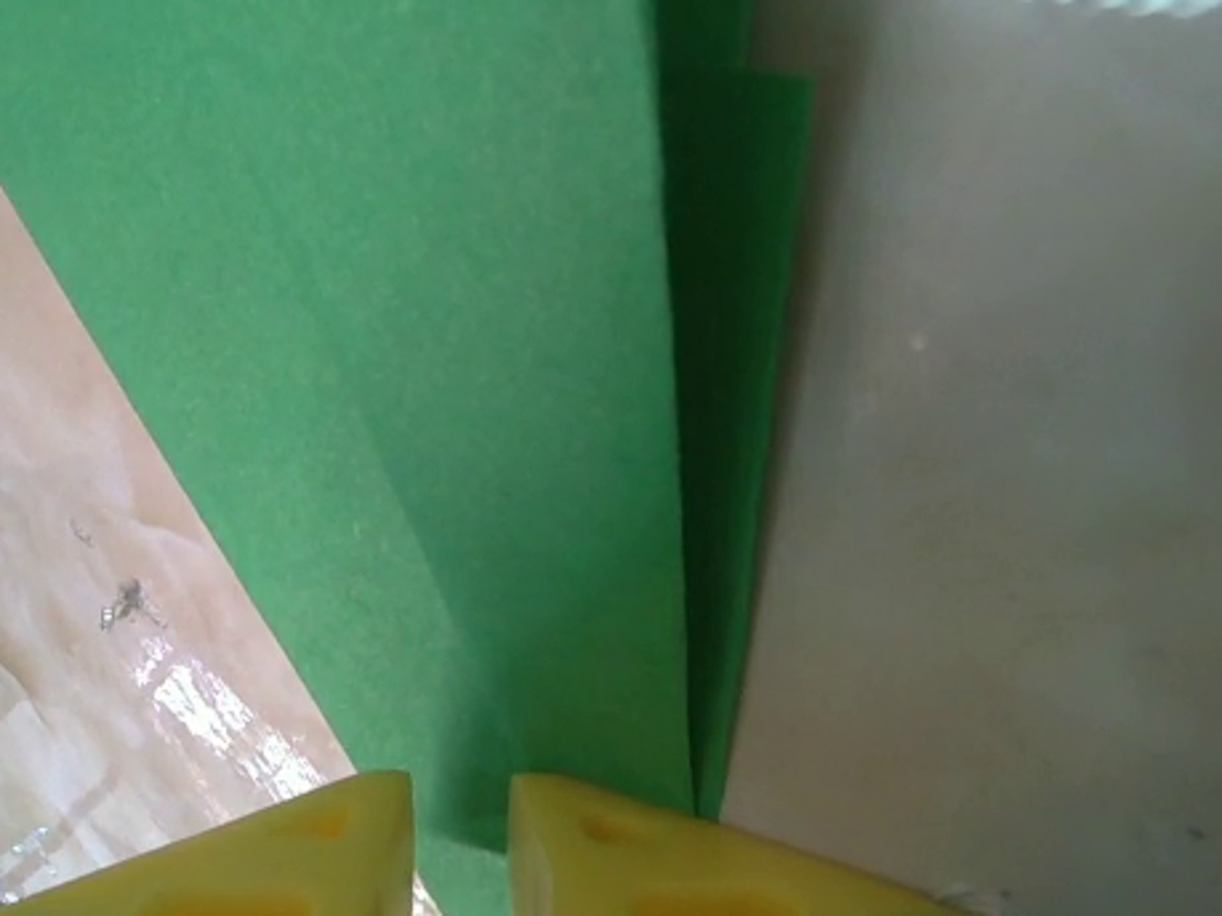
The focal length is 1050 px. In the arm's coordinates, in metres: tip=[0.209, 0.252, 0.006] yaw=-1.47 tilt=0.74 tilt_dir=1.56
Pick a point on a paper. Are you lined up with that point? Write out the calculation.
Paper: pixel (416, 254)
Where the gripper would land if it went straight down: (478, 818)
Error right in the image ≈ -0.002 m
Error up in the image ≈ 0.051 m
Image right, in the arm's axes = (cos(yaw), sin(yaw)) = (cos(-1.47), sin(-1.47)) = (0.101, -0.995)
Image up, in the arm's axes = (-sin(yaw), cos(yaw)) = (0.995, 0.101)
Move = error right * image right + error up * image up = -0.002 * (0.101, -0.995) + 0.051 * (0.995, 0.101) = (0.051, 0.007) m
Target = tip + move = (0.209, 0.252) + (0.051, 0.007) = (0.260, 0.259) m
Distance to move = sqrt(0.051^2 + 0.007^2) = 0.051 m
Lined up (within 0.02 m)? 0.051 >= 0.02, so no
